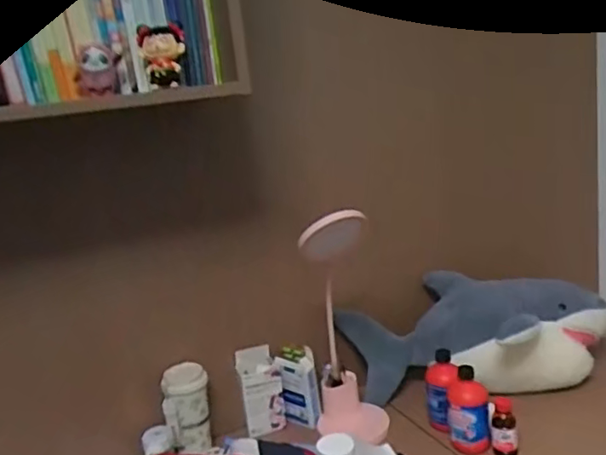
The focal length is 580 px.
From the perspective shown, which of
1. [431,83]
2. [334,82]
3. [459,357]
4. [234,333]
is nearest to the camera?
[459,357]

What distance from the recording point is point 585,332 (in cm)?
119.5

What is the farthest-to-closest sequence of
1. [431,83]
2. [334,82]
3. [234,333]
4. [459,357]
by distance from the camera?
[431,83] → [334,82] → [234,333] → [459,357]

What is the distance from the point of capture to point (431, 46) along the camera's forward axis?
71.13 inches

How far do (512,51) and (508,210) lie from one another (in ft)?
1.665

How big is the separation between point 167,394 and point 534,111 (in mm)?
1464

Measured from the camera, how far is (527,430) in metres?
1.088

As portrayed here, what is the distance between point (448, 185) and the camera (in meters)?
1.854

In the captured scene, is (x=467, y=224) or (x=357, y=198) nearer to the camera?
(x=357, y=198)

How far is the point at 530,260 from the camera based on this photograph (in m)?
1.889

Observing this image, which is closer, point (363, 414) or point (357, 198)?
point (363, 414)

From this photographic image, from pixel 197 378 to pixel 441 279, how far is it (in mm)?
611

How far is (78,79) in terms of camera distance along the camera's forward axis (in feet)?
2.886

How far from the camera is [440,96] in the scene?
1833 millimetres

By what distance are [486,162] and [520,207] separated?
7.47 inches

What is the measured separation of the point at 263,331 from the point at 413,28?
104.0 centimetres

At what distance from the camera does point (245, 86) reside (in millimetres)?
878

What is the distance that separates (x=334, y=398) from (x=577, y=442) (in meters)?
0.459

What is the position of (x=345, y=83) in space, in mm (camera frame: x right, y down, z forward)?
(123, -412, 1658)

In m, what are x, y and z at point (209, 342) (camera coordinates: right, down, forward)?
(-0.197, 0.242, 1.225)

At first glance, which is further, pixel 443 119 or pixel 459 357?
pixel 443 119

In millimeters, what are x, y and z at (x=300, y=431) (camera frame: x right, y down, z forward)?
(-4, 425, 1210)

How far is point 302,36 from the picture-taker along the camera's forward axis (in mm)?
1532
